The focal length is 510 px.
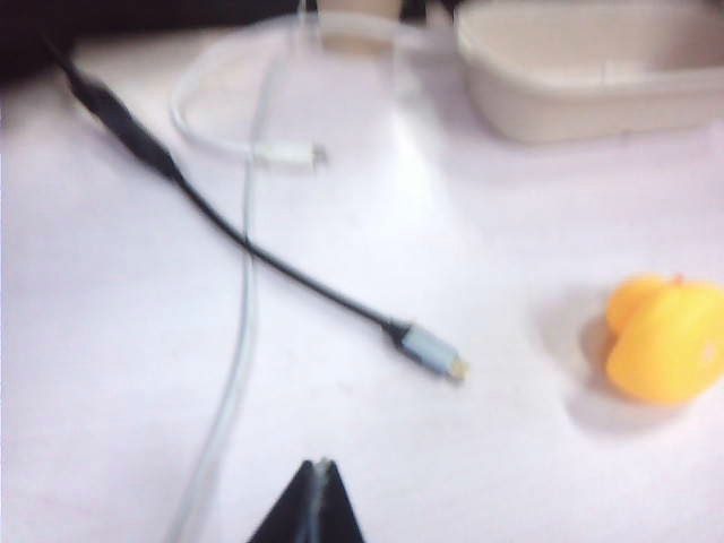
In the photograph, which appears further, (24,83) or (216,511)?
(24,83)

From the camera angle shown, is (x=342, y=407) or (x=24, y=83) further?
(x=24, y=83)

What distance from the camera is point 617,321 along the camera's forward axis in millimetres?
198

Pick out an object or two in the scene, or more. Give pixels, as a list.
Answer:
- black cable [285, 269]
- white cable [227, 386]

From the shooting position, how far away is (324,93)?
1.081 ft

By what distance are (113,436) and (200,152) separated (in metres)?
0.162

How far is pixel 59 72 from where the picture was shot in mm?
330

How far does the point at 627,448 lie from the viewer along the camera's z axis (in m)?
0.180

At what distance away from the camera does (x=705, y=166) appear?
0.295 meters

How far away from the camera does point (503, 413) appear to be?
18.7cm

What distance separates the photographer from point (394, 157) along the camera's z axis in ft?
0.944

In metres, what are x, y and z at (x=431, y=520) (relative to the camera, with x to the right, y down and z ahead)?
(0.019, 0.078, 0.161)

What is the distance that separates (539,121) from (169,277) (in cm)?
20.6

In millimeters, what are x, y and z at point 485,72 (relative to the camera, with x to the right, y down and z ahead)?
(61, -108, 277)

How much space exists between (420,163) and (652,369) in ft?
0.526

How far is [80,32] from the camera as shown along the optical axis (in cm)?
34.8

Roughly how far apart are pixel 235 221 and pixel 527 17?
229mm
